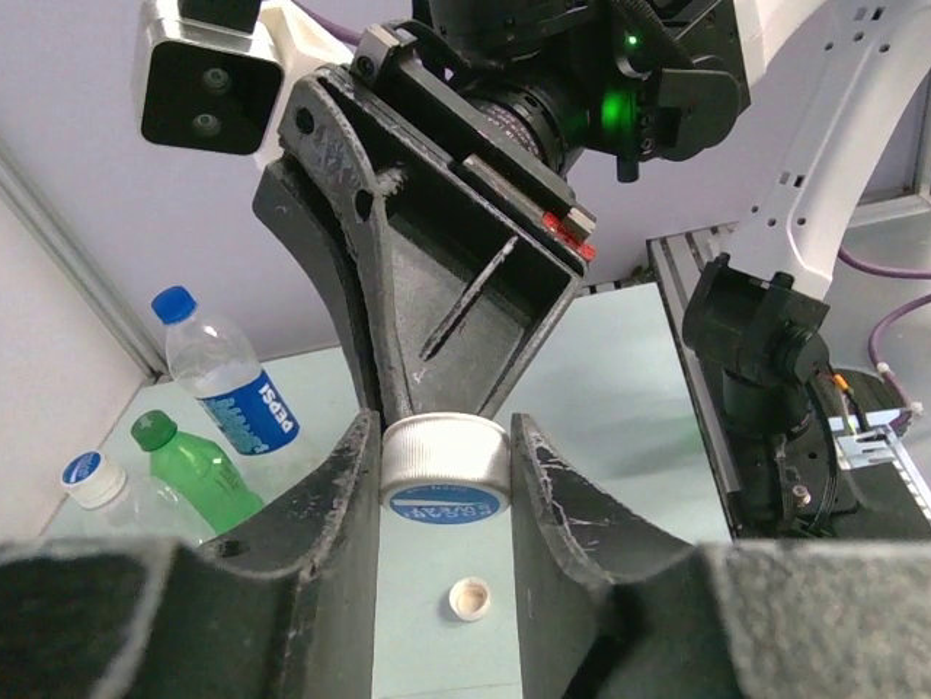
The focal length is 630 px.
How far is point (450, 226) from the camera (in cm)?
18.8
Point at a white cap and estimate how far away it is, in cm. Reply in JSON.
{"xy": [93, 476], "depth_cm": 38.2}
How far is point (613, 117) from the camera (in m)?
0.265
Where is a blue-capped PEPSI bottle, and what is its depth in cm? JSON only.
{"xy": [217, 372], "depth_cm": 52.0}
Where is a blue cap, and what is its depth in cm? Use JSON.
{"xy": [175, 305], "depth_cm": 49.1}
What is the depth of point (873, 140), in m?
0.384
